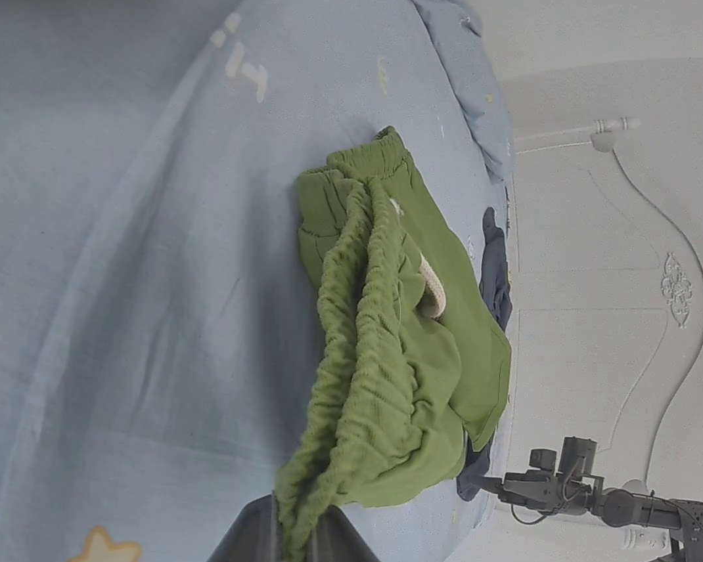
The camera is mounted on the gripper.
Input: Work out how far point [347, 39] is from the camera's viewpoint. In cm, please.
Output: About 27.8 cm
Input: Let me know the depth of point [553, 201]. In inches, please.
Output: About 46.0 in
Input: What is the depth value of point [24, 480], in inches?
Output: About 2.5 in
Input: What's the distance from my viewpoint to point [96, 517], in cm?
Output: About 8.0 cm
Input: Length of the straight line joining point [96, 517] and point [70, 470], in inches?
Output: About 0.9 in
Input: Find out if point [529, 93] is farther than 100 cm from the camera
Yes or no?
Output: Yes
